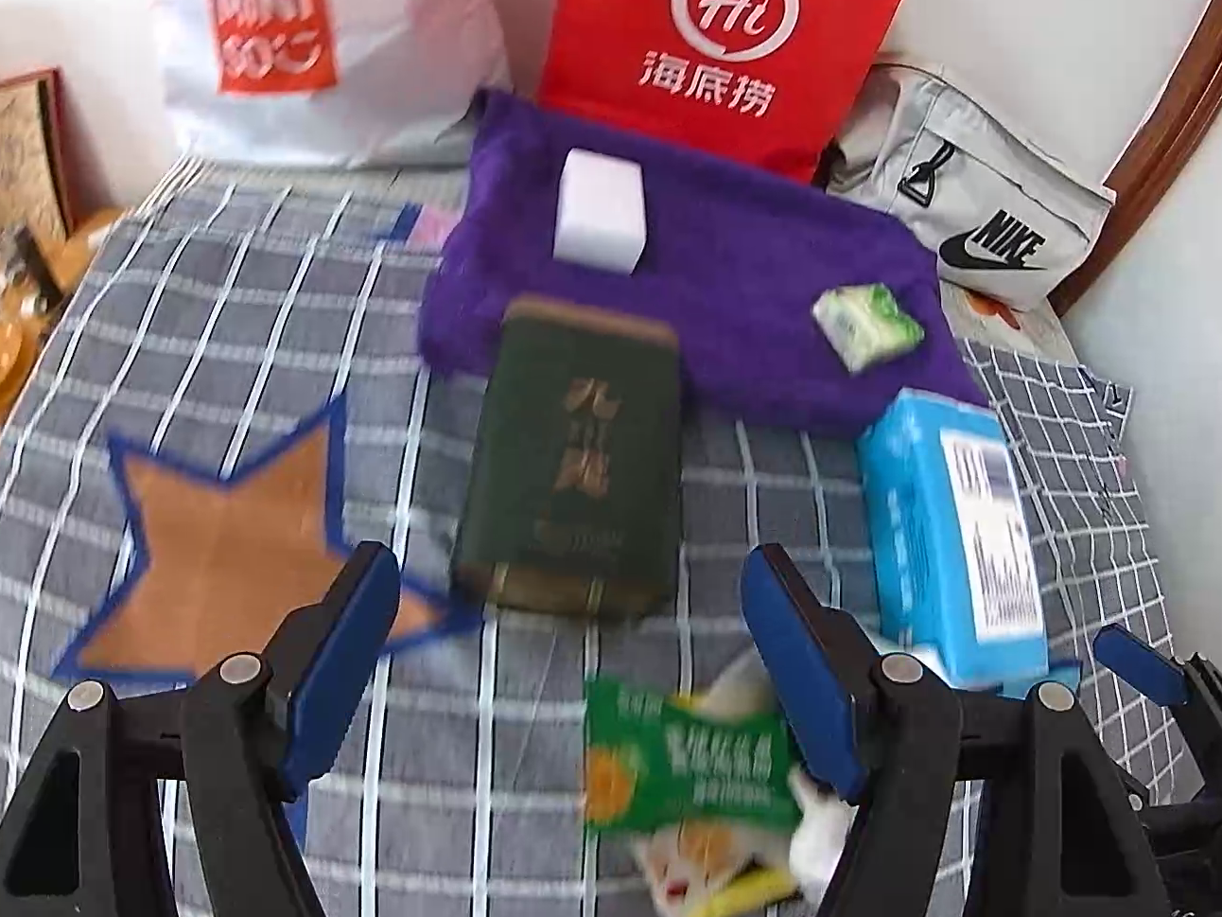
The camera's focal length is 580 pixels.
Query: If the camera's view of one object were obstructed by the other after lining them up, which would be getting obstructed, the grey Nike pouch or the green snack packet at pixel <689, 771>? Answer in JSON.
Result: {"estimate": "the grey Nike pouch"}
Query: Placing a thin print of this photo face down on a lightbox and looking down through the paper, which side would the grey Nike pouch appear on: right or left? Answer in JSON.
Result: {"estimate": "left"}
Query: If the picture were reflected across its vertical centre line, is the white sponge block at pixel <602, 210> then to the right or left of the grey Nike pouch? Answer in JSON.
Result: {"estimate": "right"}
